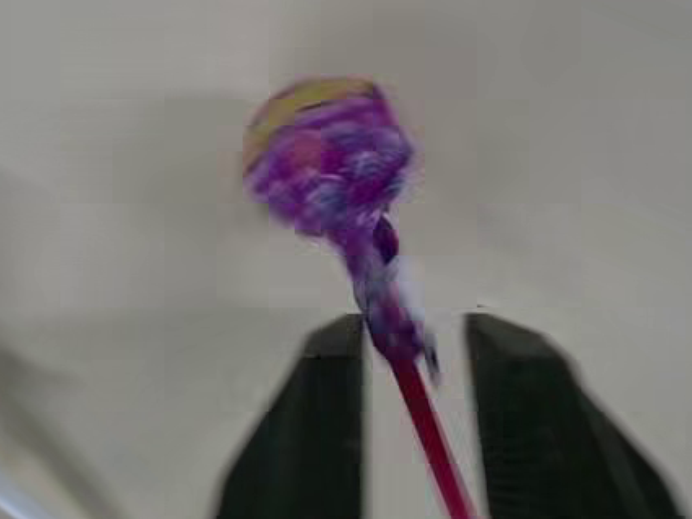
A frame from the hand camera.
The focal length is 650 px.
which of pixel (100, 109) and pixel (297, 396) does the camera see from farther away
Pixel (100, 109) is the more distant one.
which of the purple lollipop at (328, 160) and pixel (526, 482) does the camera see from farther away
The purple lollipop at (328, 160) is the more distant one.
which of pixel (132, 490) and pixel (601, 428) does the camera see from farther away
Pixel (132, 490) is the more distant one.
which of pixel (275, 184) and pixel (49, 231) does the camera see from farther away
Pixel (49, 231) is the more distant one.
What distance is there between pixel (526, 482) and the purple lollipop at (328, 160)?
Roughly 0.051 metres.
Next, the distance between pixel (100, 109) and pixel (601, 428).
Roughly 0.094 metres in a straight line.
